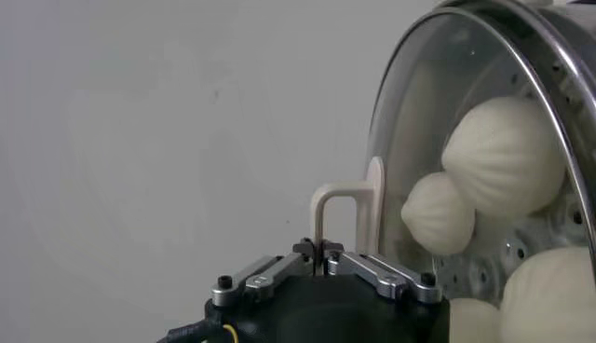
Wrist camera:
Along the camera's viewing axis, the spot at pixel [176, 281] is 56.9 cm out.
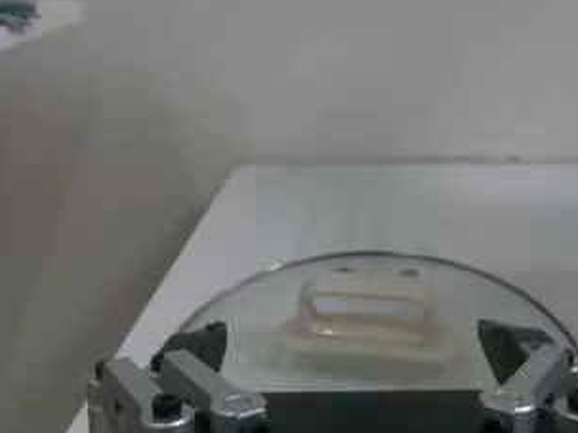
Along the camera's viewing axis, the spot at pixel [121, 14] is 71.0 cm out.
